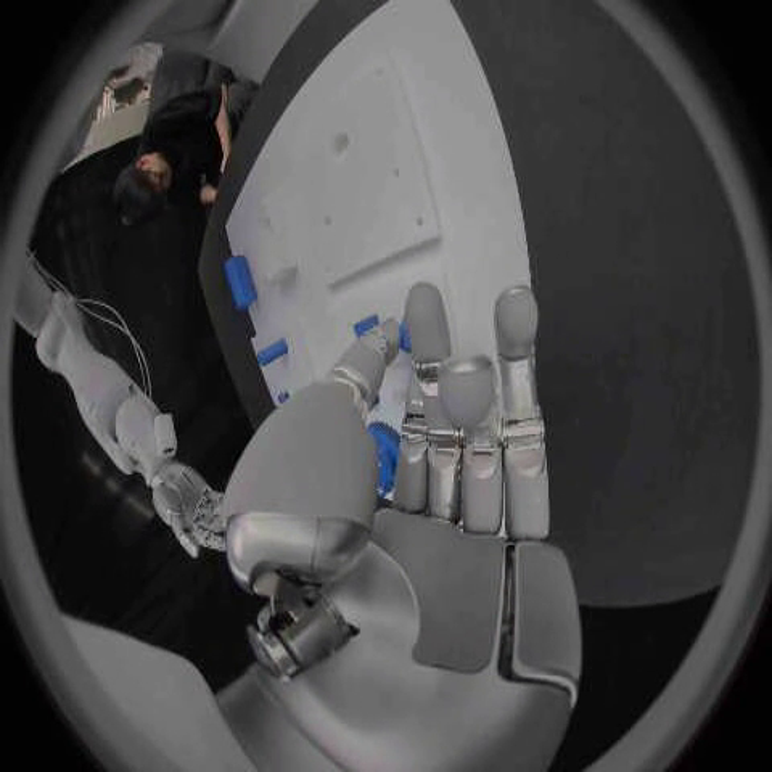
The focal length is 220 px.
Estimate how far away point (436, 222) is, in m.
0.12
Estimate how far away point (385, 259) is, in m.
0.15
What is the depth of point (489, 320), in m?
0.12
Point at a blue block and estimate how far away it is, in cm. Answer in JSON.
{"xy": [237, 269], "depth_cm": 24.9}
